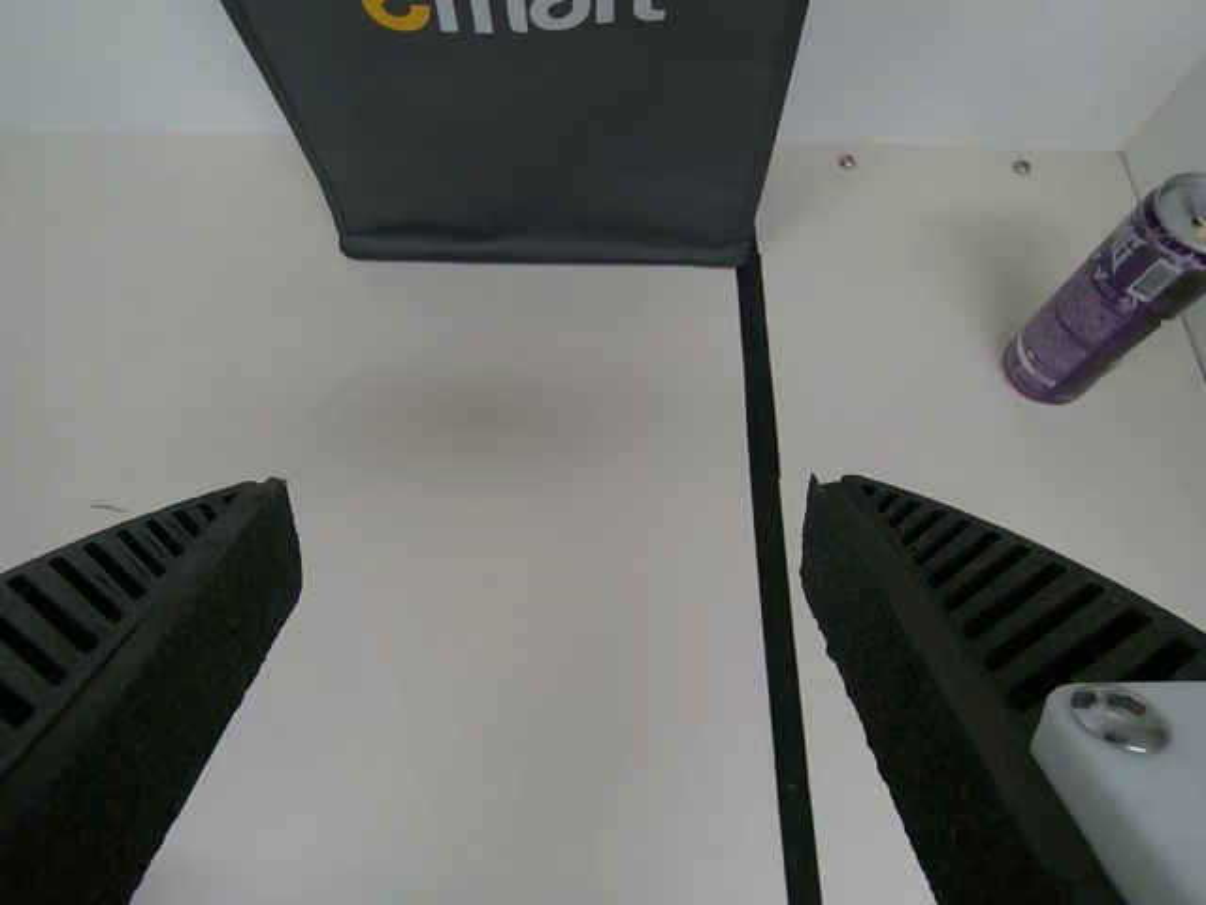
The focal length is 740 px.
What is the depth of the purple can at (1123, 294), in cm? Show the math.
Physical size ≈ 5.3 cm
Edges: (1085, 258), (1157, 325)
Size in the image = √((1157 − 1085)² + (325 − 258)²) = 98 px
Depth = focal length × physical size / size in the image = 740 × 5.3 / 98 = 40.0 cm
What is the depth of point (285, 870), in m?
0.373
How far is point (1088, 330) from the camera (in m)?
0.429
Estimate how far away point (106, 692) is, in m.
0.070
